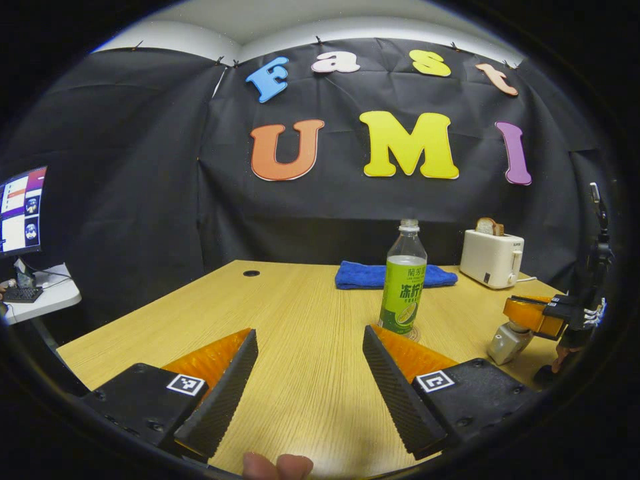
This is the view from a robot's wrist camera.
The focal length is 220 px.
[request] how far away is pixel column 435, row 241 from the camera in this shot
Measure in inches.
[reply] Around 24.5 inches.
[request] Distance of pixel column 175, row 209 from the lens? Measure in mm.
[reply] 668 millimeters.
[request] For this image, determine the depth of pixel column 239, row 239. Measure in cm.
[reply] Its depth is about 78.2 centimeters.
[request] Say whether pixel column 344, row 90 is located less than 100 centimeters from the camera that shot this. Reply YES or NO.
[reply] YES.
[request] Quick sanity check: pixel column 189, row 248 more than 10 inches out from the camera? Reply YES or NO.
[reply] YES.
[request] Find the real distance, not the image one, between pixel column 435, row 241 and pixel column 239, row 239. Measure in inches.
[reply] They're about 27.8 inches apart.
